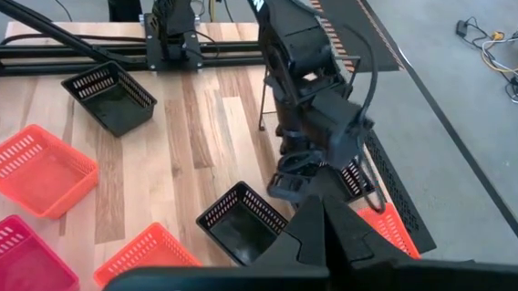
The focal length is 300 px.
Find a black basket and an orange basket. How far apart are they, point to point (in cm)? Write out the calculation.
Black basket: at (106, 90), depth: about 66.3 cm
Orange basket: at (43, 172), depth: about 53.7 cm
Difference across the image: about 18.3 cm
Depth difference = 66.3 - 53.7 = 12.6 cm
Total distance = sqrt(difference across the image^2 + depth difference^2) = sqrt(18.3^2 + 12.6^2) = 22.2 cm
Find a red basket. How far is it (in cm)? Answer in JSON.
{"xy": [35, 282], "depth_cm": 44.7}
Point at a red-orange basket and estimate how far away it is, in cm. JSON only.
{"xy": [386, 223], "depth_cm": 53.6}
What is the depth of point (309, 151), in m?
0.44
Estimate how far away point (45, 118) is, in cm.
59.3
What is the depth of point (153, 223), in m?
0.49
